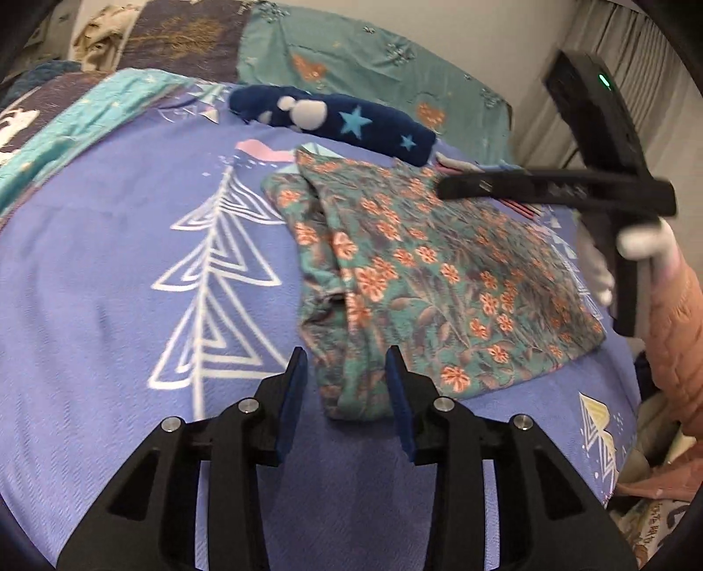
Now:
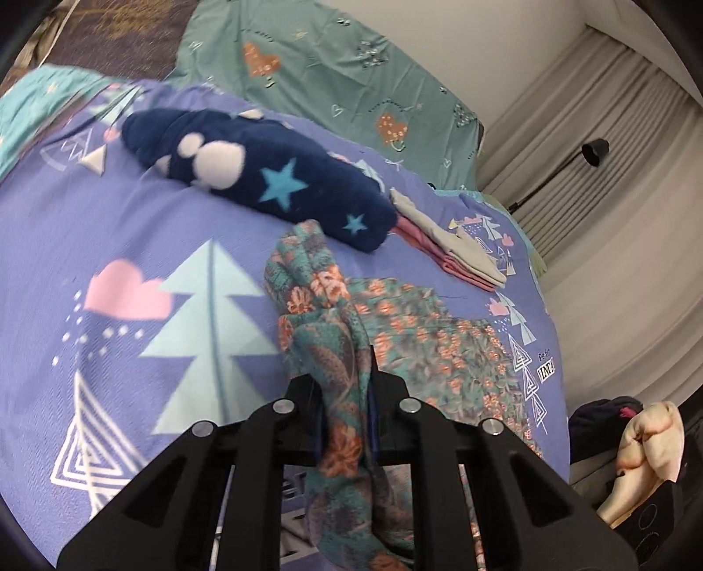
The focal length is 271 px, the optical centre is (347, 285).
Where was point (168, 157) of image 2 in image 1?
[269, 112]
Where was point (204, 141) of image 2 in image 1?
[296, 100]
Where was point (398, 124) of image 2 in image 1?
[435, 111]
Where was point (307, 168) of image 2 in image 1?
[370, 110]
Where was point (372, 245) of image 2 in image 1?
[421, 160]
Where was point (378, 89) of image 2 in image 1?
[412, 83]
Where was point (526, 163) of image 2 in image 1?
[556, 134]
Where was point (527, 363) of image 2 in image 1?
[575, 271]
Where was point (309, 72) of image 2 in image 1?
[351, 74]
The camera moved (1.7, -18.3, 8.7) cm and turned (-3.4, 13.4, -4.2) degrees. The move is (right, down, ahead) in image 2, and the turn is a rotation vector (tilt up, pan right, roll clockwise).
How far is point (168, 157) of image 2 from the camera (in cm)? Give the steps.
Same point in image 1: (269, 112)
Lens distortion: too large to triangulate
Depth by eye ≈ 24.4 cm
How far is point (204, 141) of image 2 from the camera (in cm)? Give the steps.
Same point in image 1: (296, 100)
Lens distortion: too large to triangulate
Depth by eye ≈ 24.7 cm
